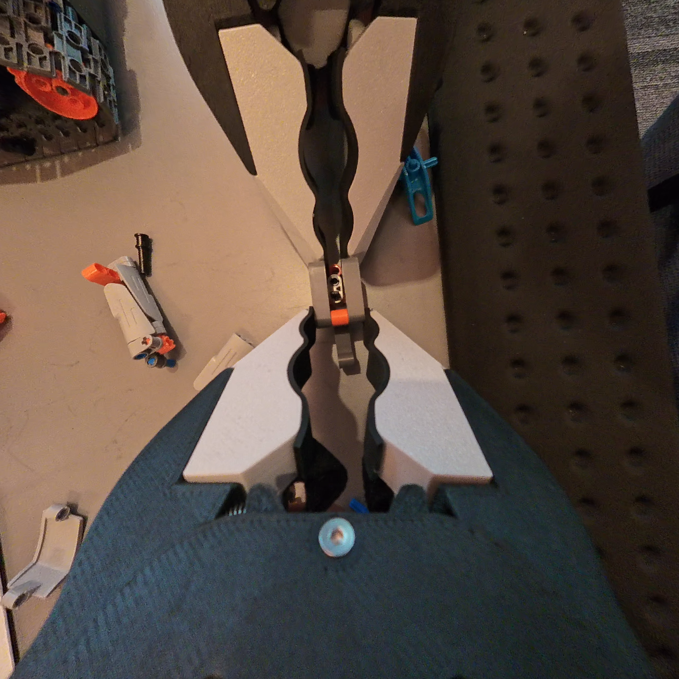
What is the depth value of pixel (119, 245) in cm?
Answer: 18 cm.
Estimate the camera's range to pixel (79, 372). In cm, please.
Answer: 18 cm.
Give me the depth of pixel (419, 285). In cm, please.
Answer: 16 cm.
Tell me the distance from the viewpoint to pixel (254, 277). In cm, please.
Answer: 17 cm.
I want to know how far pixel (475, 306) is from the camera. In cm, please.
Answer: 14 cm.
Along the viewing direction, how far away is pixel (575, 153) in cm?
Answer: 14 cm.
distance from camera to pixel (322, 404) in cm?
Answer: 16 cm.
